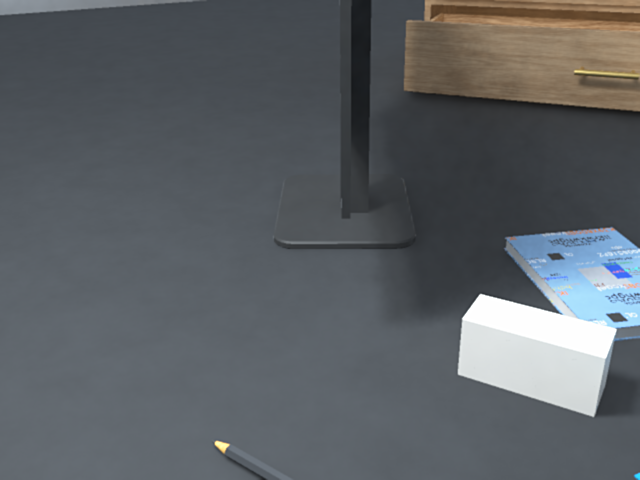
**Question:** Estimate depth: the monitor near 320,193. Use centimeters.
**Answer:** Approx. 95.8 cm.

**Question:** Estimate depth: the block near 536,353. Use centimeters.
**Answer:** Approx. 56.7 cm.

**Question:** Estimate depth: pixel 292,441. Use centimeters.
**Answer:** Approx. 54.4 cm.

